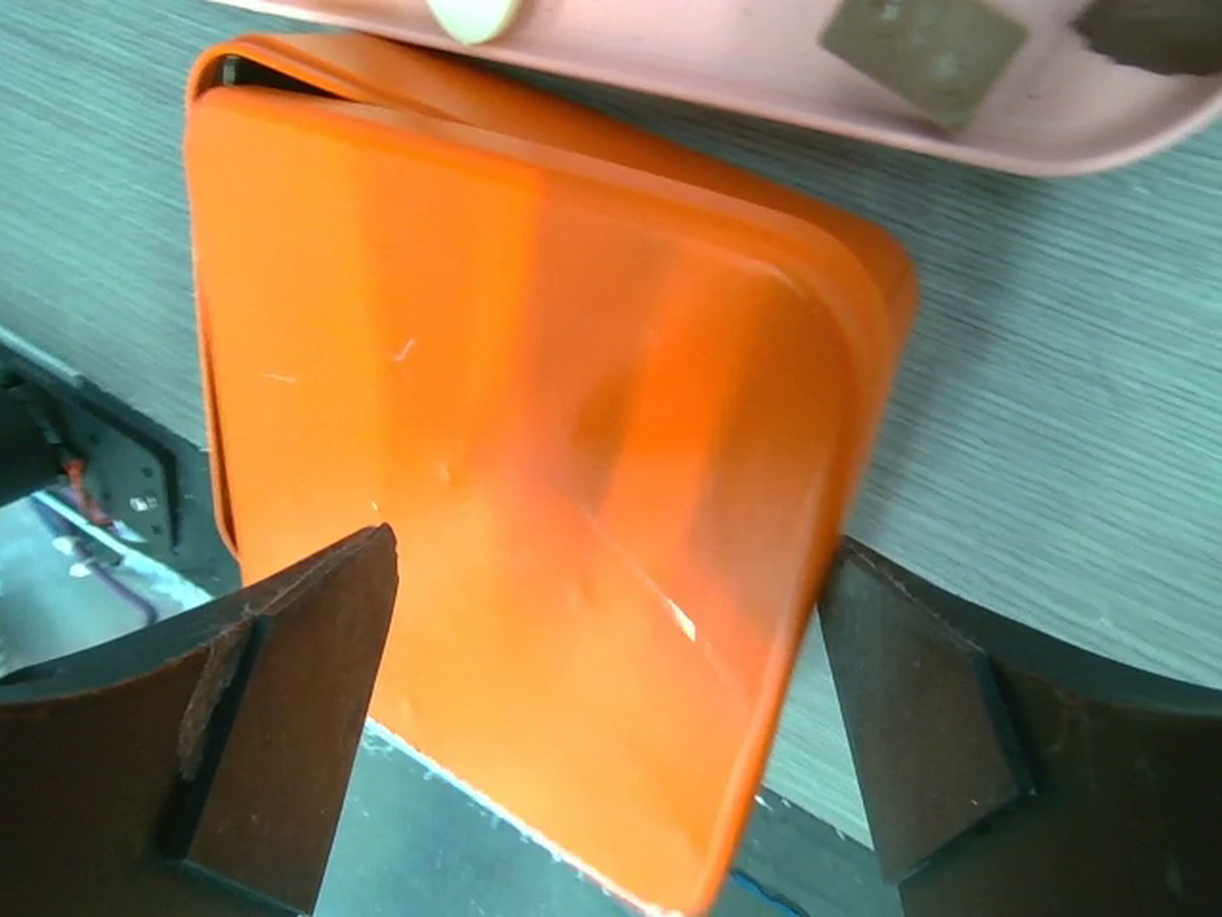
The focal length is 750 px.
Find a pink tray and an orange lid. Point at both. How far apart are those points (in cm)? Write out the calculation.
Pink tray: pixel (1066, 113), depth ~ 15.2 cm
Orange lid: pixel (516, 329), depth ~ 15.0 cm
Difference in the image plane ~ 12.1 cm
Depth difference = 15.2 - 15.0 = 0.2 cm
Straight-line distance = sqrt(difference in the image plane**2 + depth difference**2) = sqrt(12.1**2 + 0.2**2) = 12.1 cm
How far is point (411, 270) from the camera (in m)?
0.159
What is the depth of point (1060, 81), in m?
0.150
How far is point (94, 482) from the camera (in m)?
0.414
